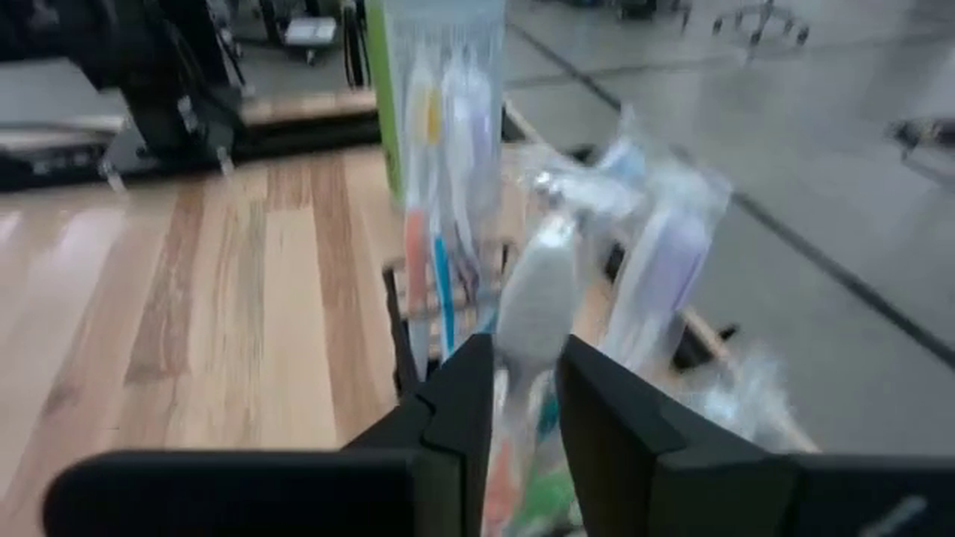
- Compute the up-down displacement of the wrapped toothbrush located at column 536, row 305 from the gripper's pointing axis in the end effector's frame. Use a full sentence.
- The tool-frame vertical offset from the gripper line to the wrapped toothbrush located at column 536, row 305 comes out to 0.6 inches up.
